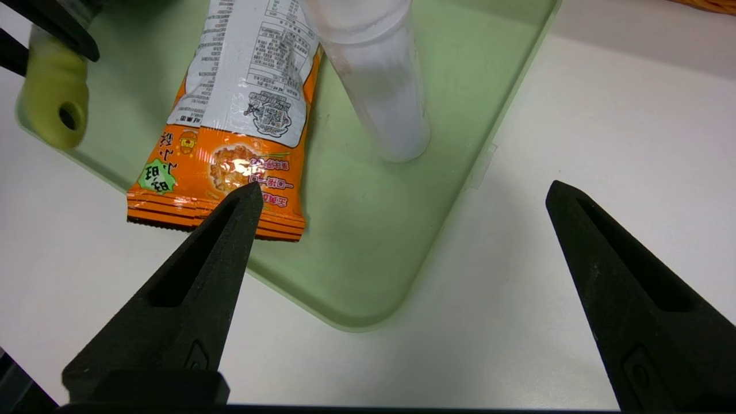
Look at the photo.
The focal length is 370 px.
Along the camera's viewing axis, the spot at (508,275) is 20.7 centimeters out.
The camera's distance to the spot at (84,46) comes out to 22.3 centimeters.
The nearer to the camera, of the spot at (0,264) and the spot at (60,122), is the spot at (60,122).
